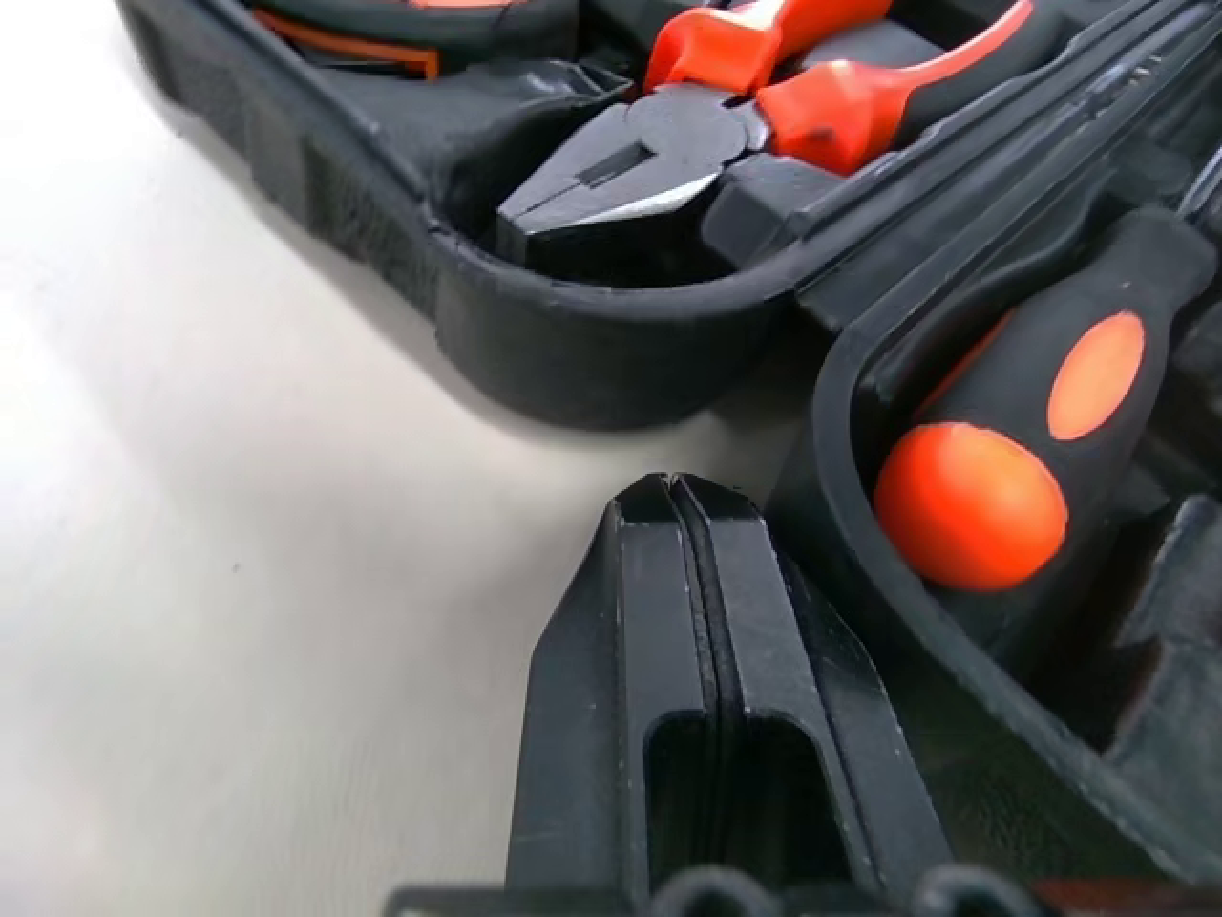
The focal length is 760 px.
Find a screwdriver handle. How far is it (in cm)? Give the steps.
Location: (1016, 453)
Edge pixels: (988, 339), (1125, 463)
Size in the image = √((1125 - 988)² + (463 - 339)²) = 185 px
True size ≈ 2.1 cm
Depth = focal length × true size / size in the image = 760 × 2.1 / 185 = 8.6 cm
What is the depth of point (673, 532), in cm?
7.5
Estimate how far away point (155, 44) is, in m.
0.110
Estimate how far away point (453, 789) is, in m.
0.077
